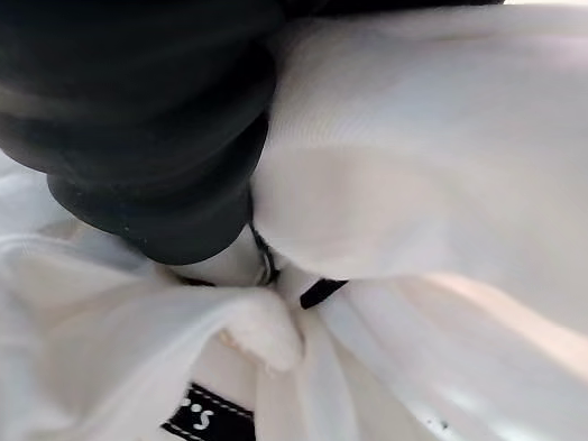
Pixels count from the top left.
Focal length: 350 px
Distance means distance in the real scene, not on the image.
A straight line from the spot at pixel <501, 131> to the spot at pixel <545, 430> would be 9.2 centimetres long.
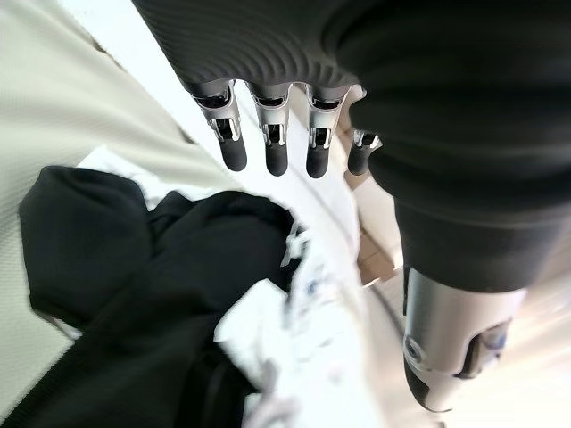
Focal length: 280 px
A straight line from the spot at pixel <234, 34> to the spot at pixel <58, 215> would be 20.4 centimetres long.
